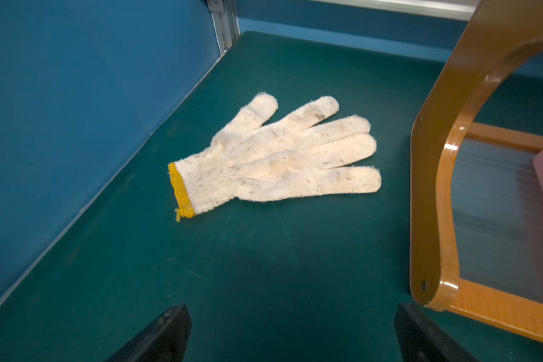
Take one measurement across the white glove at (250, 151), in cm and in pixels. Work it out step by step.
Physical size ≈ 20.1 cm
Opposite edges: (169, 164), (369, 134)
Apparent size = √((369 − 169)² + (164 − 134)²) = 202 px
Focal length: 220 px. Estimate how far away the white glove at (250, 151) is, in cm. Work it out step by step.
Distance from the camera = focal length × physical size / apparent size = 220 × 20.1 / 202 = 21.9 cm
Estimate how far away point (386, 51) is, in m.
0.34
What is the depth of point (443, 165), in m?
0.15
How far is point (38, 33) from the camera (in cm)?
17.8
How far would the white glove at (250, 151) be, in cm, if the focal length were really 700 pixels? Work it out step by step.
Distance from the camera = focal length × physical size / apparent size = 700 × 20.1 / 202 = 69.7 cm
